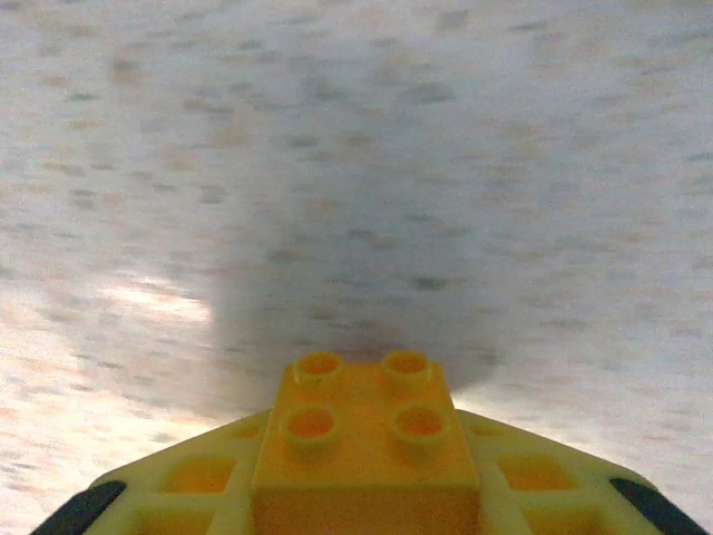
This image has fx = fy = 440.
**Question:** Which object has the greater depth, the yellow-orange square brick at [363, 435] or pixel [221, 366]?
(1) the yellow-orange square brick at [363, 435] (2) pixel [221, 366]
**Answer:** (2)

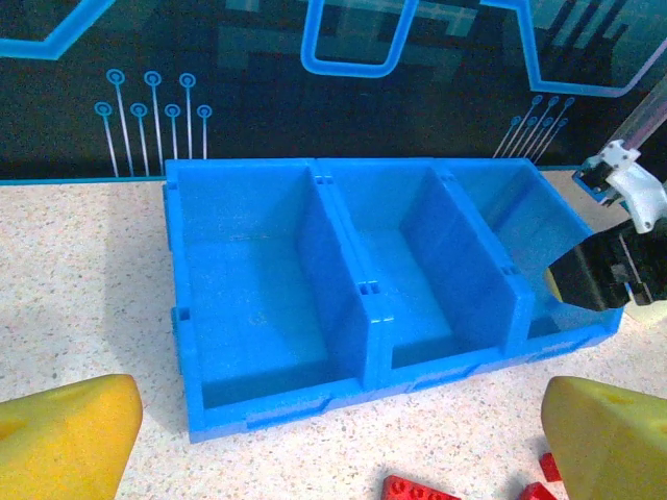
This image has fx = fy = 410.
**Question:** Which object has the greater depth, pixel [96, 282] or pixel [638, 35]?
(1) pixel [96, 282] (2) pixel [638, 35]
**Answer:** (2)

